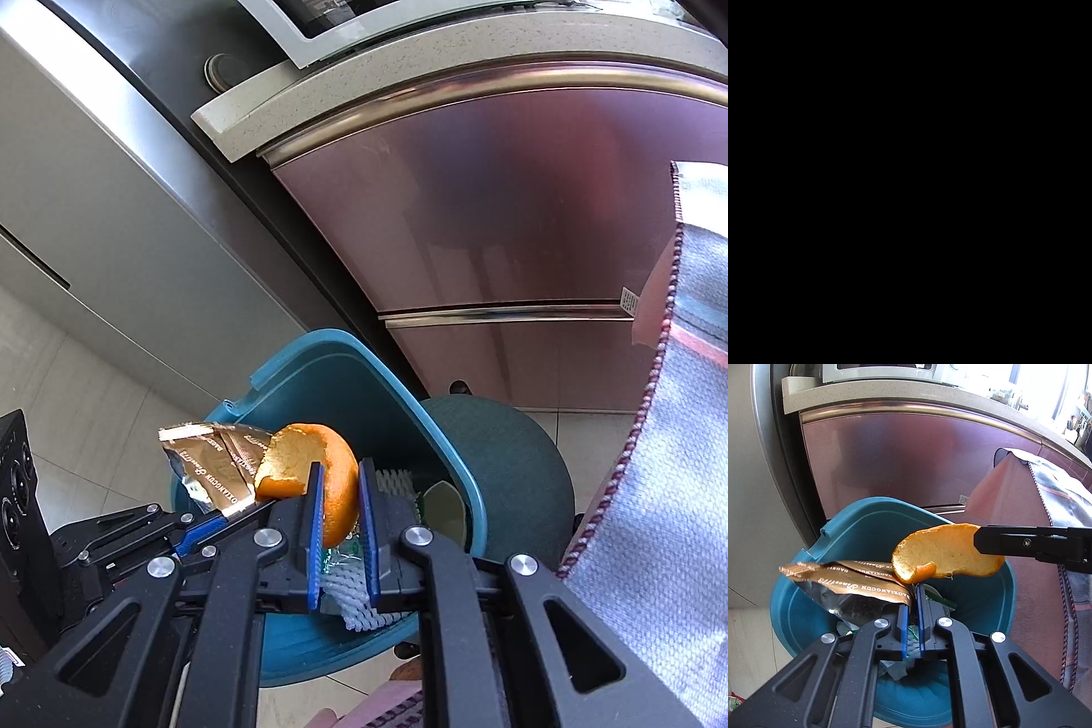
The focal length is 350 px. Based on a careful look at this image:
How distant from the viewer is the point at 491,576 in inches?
2.69

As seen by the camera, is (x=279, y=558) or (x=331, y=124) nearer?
(x=279, y=558)

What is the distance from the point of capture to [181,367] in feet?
2.52

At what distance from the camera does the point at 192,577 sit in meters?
0.06

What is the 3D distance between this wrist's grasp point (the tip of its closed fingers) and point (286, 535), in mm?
48

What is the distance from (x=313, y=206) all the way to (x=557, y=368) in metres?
0.50

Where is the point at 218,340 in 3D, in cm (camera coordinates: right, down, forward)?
(-26.8, -4.7, 59.1)

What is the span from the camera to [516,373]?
627 mm

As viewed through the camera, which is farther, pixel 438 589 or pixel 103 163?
pixel 103 163

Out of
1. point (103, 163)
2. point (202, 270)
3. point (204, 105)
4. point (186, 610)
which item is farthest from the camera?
point (202, 270)

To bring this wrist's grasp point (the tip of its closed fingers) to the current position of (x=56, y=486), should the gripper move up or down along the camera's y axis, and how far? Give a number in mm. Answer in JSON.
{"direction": "down", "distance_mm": 318}

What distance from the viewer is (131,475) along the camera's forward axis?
3.079ft

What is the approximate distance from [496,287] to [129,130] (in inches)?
20.46

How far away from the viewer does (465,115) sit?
0.26 meters

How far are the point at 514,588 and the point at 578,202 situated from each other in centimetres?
39.4

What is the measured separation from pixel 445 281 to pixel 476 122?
24.9 cm

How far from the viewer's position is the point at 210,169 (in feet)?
1.17

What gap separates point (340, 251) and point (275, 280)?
10.4 cm

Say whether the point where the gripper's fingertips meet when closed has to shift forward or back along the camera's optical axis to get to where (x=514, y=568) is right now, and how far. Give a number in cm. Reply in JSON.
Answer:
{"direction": "back", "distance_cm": 6.3}

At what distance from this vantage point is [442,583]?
61 millimetres

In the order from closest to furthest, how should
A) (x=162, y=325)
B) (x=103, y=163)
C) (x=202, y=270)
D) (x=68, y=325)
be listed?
(x=103, y=163) < (x=202, y=270) < (x=162, y=325) < (x=68, y=325)

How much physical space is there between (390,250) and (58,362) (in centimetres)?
104.2

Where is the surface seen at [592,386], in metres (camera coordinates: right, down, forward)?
(0.466, 0.038, 0.587)

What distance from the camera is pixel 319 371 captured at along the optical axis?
0.860ft

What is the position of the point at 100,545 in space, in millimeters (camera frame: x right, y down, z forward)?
(-127, 86, 112)

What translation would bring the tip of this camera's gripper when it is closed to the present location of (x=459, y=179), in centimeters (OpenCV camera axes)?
(11.8, -25.0, 20.6)

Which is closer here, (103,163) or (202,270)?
(103,163)
